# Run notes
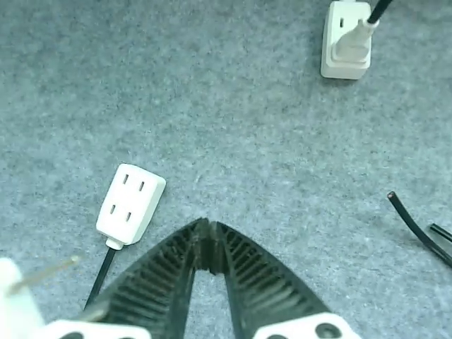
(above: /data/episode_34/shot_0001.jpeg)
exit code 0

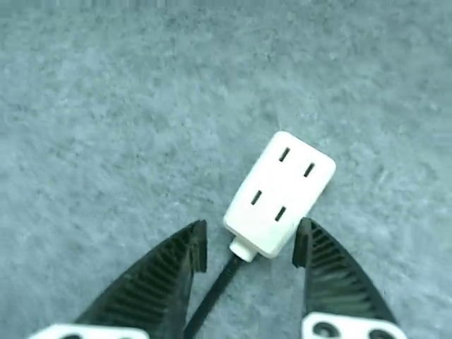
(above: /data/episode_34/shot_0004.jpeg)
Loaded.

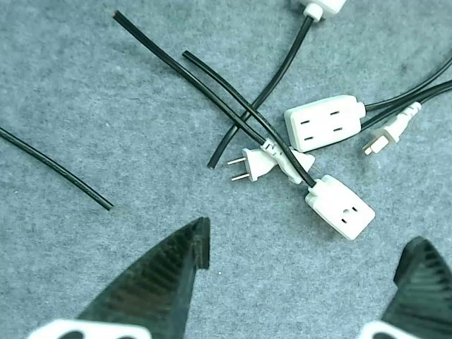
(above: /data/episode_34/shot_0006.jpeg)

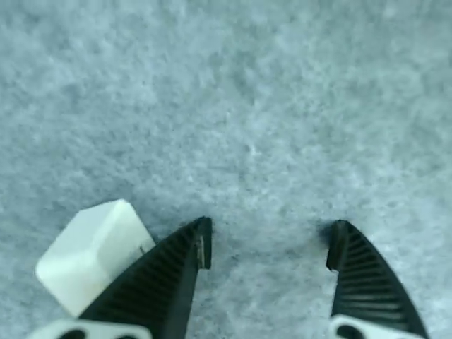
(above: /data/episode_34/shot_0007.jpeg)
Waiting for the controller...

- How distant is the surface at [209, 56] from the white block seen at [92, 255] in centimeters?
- About 6.0cm.
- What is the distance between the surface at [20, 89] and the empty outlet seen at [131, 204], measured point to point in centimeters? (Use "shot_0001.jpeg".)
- About 13.8cm.
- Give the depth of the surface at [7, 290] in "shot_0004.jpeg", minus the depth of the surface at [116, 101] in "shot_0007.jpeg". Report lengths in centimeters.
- 7.4cm.
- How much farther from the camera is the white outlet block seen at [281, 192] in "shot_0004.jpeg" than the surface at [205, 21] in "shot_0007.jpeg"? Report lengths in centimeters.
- 5.1cm.
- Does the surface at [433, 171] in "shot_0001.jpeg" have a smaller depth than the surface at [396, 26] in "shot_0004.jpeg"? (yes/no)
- No.
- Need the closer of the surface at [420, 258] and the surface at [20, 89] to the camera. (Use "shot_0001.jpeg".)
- The surface at [420, 258].
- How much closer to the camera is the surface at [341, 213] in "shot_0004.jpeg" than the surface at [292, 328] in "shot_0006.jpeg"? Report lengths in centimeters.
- 13.6cm.
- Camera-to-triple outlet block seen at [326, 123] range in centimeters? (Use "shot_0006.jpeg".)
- About 22.3cm.
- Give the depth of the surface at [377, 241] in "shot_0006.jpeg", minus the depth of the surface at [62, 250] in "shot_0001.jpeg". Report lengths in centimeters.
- 4.5cm.
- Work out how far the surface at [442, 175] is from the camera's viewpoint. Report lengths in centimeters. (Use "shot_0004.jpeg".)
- About 14.2cm.
